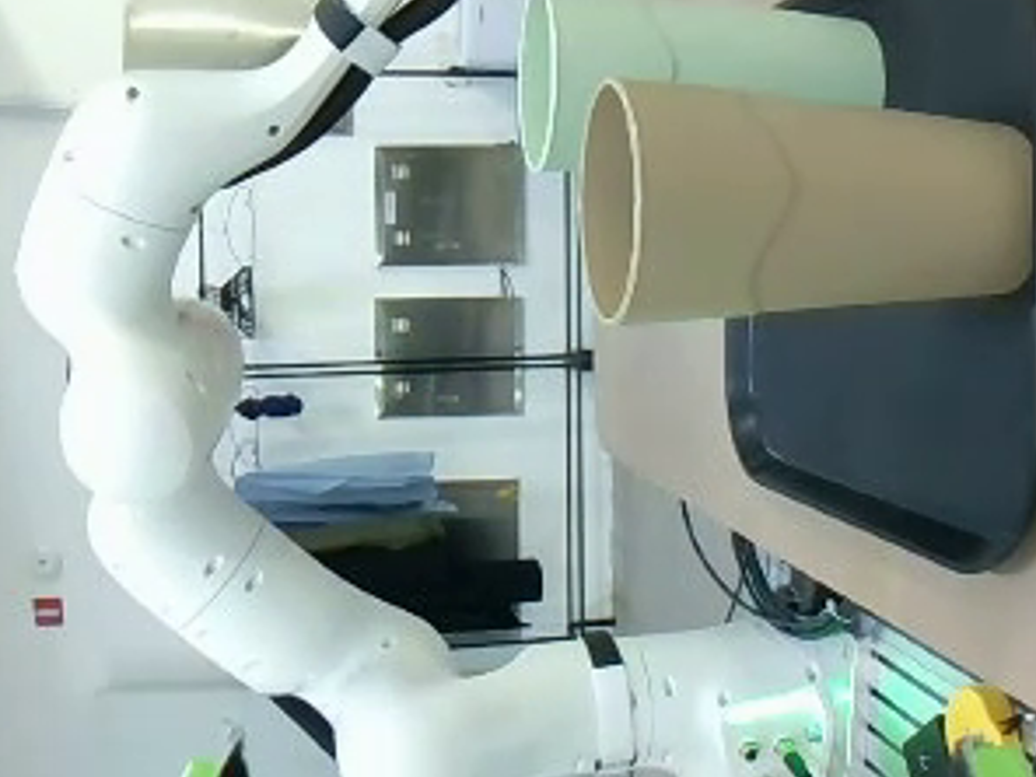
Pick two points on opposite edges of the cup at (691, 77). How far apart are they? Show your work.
Physical span ≈ 17.0 cm
Edges: (519, 77), (883, 77)
Span in the image = 883 - 519 = 364 px
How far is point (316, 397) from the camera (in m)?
4.405
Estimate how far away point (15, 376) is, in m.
4.303
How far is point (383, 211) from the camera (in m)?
4.510
